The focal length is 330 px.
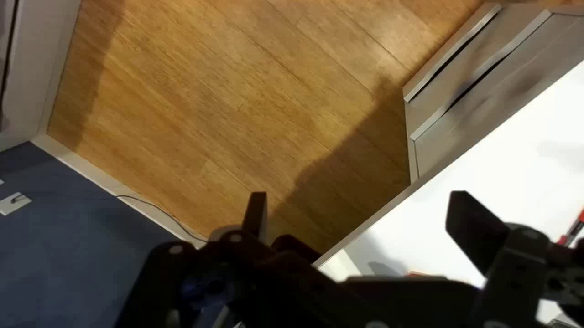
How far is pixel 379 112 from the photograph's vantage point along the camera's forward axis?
50.16 inches

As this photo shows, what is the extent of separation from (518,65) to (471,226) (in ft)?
1.948

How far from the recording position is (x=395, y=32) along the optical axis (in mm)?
1145

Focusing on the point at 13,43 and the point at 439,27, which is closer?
the point at 439,27

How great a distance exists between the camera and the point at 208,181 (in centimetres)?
163.8

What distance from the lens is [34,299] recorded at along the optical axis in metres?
1.238

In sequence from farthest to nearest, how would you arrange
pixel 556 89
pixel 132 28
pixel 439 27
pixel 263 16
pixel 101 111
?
pixel 101 111 → pixel 132 28 → pixel 263 16 → pixel 439 27 → pixel 556 89

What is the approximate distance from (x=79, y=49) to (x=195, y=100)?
0.589 meters

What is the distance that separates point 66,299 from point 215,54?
3.663ft

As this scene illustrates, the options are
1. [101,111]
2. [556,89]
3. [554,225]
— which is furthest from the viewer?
[101,111]

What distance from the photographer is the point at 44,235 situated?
1422 millimetres

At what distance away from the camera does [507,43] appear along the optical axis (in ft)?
2.276

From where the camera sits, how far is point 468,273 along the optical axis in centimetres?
55.1

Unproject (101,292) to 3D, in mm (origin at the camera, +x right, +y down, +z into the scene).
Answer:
(-786, 522, 1373)

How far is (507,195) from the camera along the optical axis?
0.483 m

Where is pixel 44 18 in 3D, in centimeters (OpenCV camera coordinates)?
(-98.4, -58.0, 132.3)

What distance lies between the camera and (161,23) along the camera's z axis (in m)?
1.347

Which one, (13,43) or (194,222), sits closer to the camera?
(13,43)

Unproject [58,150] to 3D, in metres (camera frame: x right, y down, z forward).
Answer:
(-1.236, -0.081, 1.760)

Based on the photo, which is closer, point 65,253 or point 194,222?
point 65,253

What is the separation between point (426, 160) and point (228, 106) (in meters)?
0.996

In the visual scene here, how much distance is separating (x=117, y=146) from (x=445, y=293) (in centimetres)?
186.2

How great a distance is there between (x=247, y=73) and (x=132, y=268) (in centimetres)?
101.0
